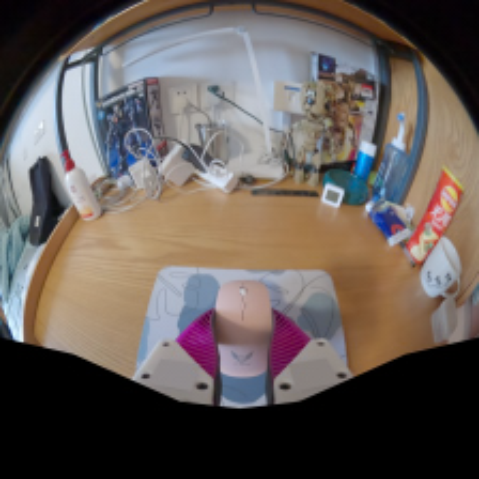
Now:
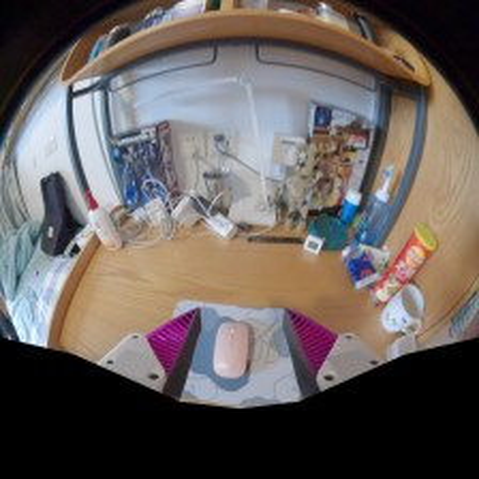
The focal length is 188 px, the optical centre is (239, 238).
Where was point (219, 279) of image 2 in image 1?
[218, 237]
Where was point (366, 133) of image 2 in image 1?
[372, 84]
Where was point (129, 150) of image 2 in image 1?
[114, 110]
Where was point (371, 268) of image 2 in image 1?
[400, 223]
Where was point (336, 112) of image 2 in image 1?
[339, 61]
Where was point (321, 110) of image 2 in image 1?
[324, 58]
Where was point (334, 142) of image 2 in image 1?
[341, 89]
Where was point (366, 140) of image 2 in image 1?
[373, 91]
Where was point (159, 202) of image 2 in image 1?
[145, 162]
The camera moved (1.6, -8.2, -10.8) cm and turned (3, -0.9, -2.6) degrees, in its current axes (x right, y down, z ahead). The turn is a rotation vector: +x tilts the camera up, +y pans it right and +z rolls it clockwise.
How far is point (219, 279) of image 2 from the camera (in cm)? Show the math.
Match in image 1: (218, 237)
Lens distortion: small
Corrected for the turn = (218, 237) rotated by (-3, 0.9, 2.6) degrees = (221, 246)
Shift in y = 246 - 279 = -33 px
Pixels from centre = 246 - 238 = 8 px
Depth = (focal length × move down - pixels from centre × move ahead) / shift = (188 × (-8.2) - 8 × (-10.8)) / (-33) = (-1541.6 - (-86.4)) / (-33) = -1455.2 / (-33) = 44.1 cm
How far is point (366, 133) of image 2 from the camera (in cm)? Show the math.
Match in image 1: (372, 84)
Lens distortion: too large to triangulate
Estimated depth ≈ 36.6 cm
